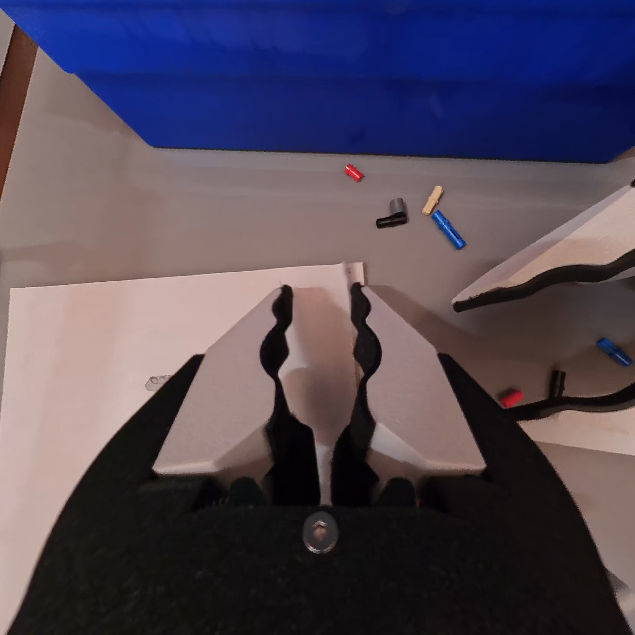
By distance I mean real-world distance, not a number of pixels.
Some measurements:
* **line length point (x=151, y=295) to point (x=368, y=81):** 14.7 centimetres.
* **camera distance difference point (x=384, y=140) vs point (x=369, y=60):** 4.5 centimetres.
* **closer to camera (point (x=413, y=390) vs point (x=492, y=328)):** Point (x=413, y=390).
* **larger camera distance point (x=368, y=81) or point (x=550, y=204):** Point (x=550, y=204).
